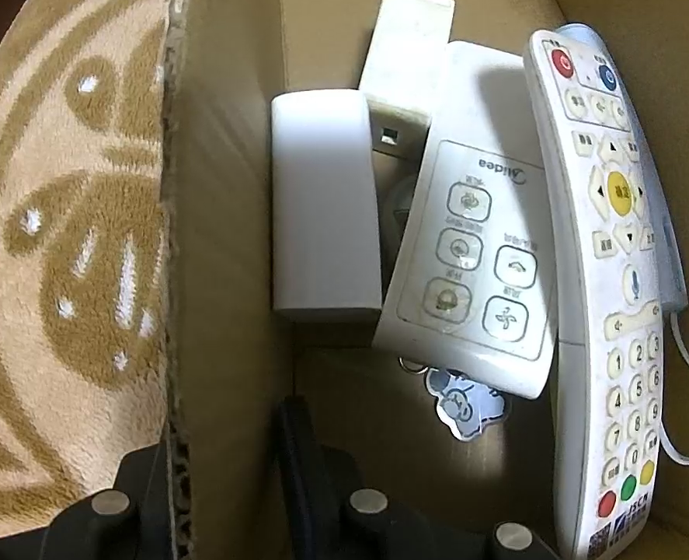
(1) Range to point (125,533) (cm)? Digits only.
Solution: 6.6
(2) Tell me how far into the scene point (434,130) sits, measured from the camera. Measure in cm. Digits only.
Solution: 13.6
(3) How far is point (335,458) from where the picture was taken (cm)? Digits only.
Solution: 9.5
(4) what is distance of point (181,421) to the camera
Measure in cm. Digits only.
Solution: 6.1
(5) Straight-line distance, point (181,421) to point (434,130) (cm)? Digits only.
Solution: 11.0
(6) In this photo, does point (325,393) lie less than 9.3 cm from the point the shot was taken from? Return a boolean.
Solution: False
